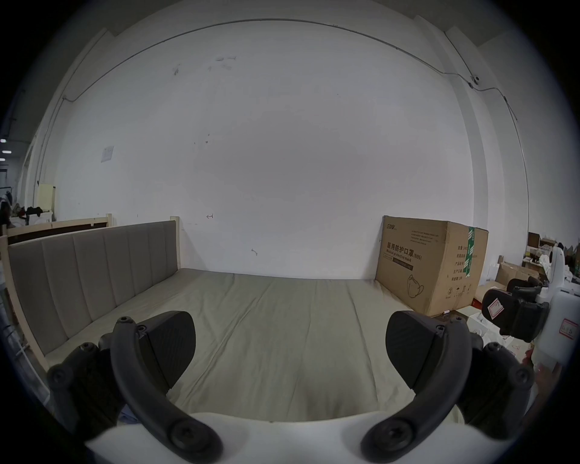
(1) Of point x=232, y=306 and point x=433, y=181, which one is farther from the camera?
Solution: point x=433, y=181
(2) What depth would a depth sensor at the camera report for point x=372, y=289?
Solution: 1.007 meters
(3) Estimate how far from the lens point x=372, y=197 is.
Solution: 1.143 meters
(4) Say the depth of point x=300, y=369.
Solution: 0.396 meters
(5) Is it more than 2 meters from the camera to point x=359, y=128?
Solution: nope
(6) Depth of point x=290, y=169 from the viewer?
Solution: 1.101 meters
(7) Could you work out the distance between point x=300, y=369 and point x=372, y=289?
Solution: 0.796 meters
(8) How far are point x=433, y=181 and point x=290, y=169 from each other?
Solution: 1.265 meters
